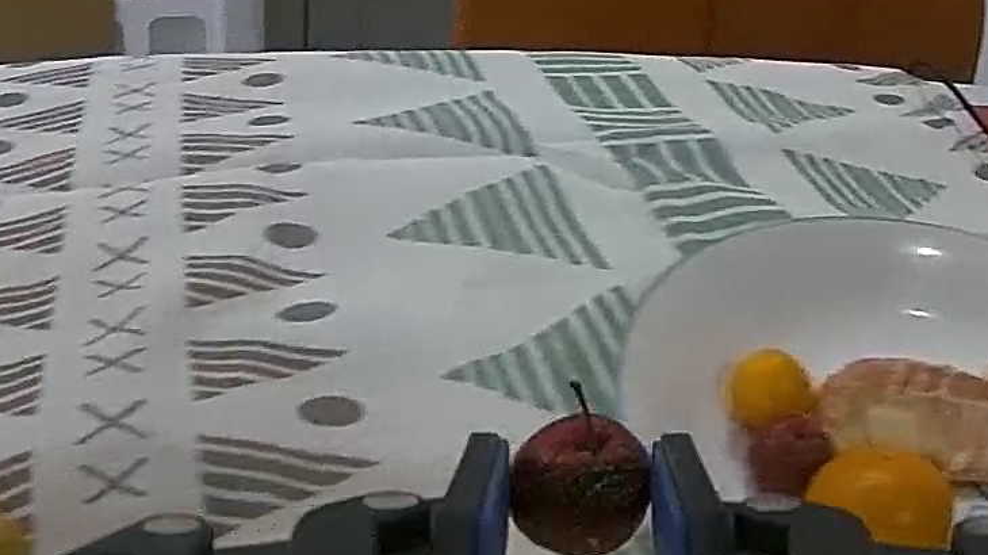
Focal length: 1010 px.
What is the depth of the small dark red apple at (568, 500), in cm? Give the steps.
Physical size ≈ 2.1 cm
Edge pixels: (534, 543), (627, 430)
Apparent size = √((627 − 534)² + (543 − 430)²) = 146 px
Distance from the camera = focal length × physical size ÷ apparent size = 1010 × 2.1 ÷ 146 = 14.5 cm
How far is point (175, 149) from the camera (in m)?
0.39
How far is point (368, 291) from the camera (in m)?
0.33
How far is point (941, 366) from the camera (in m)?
0.32
